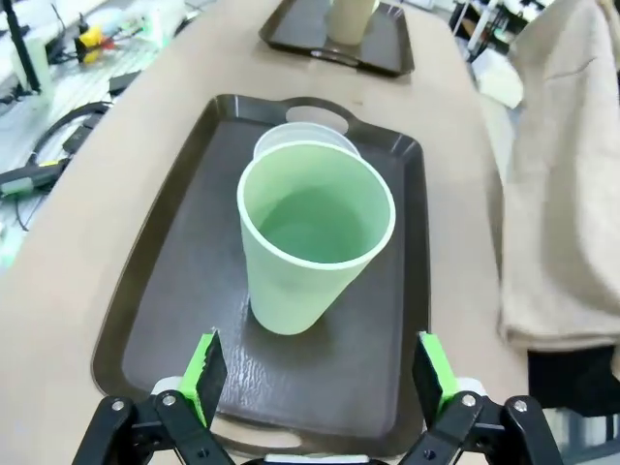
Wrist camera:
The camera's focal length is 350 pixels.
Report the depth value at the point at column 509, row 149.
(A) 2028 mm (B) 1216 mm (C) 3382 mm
(A) 2028 mm
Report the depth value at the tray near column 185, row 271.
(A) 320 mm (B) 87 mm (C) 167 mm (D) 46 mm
(A) 320 mm
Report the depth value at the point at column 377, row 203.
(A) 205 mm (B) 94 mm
(A) 205 mm
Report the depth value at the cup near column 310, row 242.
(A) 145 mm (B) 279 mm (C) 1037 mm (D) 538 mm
(B) 279 mm
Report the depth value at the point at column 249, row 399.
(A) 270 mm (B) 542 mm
(A) 270 mm
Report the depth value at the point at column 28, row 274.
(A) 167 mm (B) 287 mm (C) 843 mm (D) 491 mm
(B) 287 mm
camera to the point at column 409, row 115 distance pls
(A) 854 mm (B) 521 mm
(B) 521 mm
